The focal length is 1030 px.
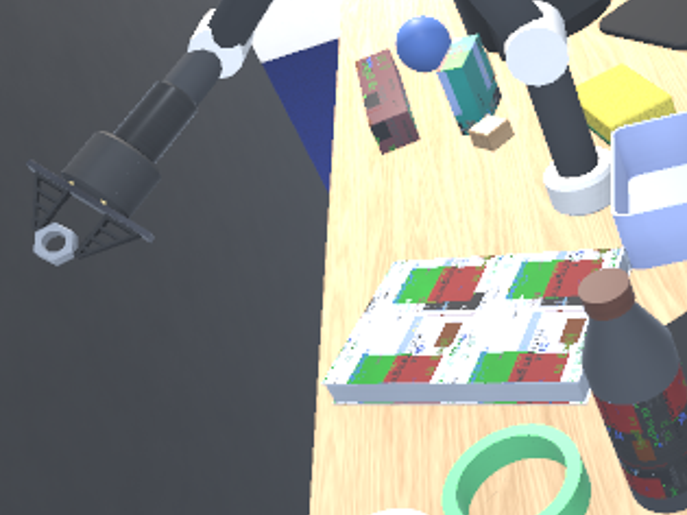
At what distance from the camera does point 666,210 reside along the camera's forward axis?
0.777 m

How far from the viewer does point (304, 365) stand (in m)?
1.850

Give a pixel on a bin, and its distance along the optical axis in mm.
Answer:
[664,177], 900 mm

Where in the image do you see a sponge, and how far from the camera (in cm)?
[622, 101], 98.0 cm

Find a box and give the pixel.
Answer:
(387, 101)

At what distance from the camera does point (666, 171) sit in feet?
2.974

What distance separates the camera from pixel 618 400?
574 millimetres

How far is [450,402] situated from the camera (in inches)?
31.14

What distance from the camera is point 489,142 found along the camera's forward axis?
106.1 cm

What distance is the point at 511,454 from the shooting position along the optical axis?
712 millimetres

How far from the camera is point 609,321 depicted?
55.7 centimetres

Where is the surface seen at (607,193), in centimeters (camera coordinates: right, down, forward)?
(23.4, -5.7, 89.6)
